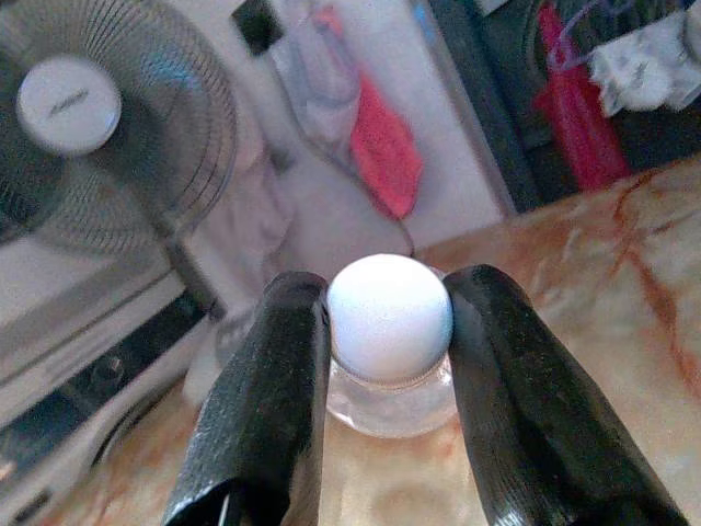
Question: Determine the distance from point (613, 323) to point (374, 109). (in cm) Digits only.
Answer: 47.2

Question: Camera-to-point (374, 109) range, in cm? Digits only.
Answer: 69.1

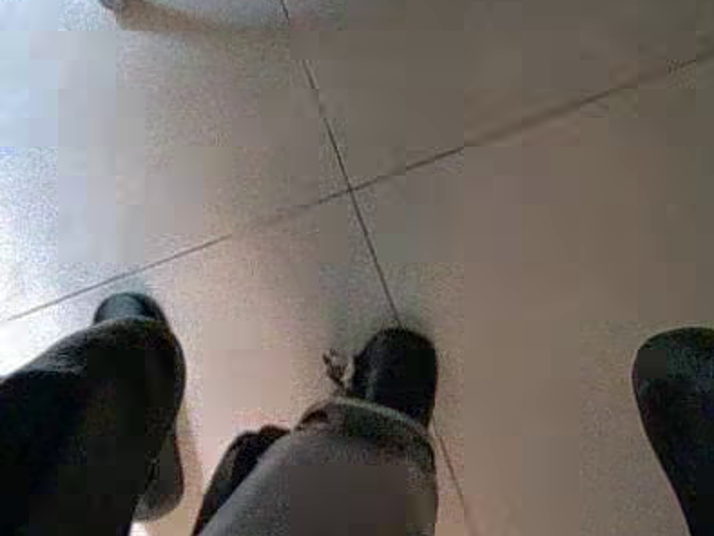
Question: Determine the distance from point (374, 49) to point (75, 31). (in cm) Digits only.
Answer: 24.2

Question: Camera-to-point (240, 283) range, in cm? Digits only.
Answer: 60.1

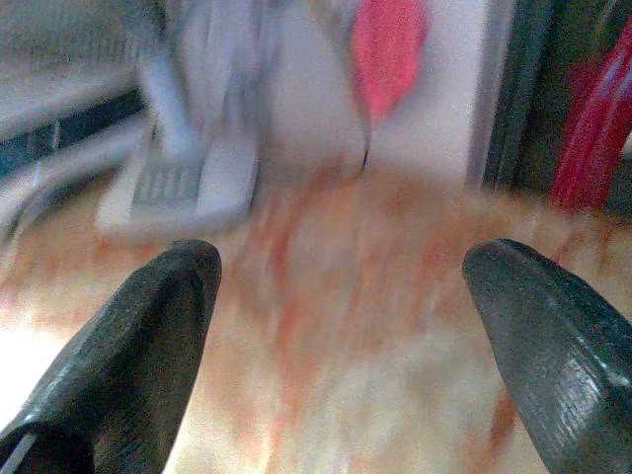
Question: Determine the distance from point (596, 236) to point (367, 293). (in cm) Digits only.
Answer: 27.3

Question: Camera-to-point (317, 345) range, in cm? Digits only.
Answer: 38.1

